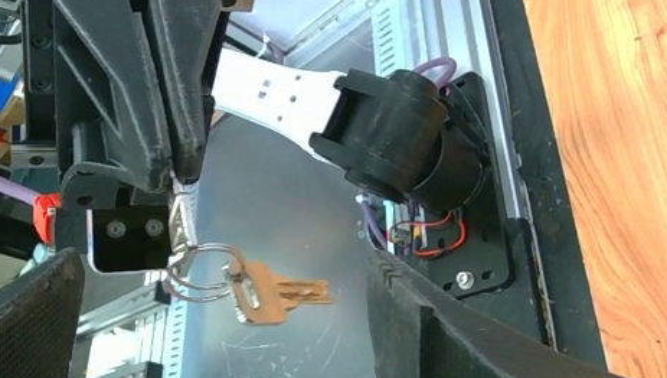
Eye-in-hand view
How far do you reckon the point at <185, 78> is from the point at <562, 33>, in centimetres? roughly 44.0 cm
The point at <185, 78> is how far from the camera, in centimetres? roughly 16.2 cm
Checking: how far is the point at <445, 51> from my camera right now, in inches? roughly 24.4 in
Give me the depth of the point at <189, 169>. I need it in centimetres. roughly 14.9 cm
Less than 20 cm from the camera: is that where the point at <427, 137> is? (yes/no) no
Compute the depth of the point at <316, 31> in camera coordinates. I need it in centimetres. roughly 80.6 cm
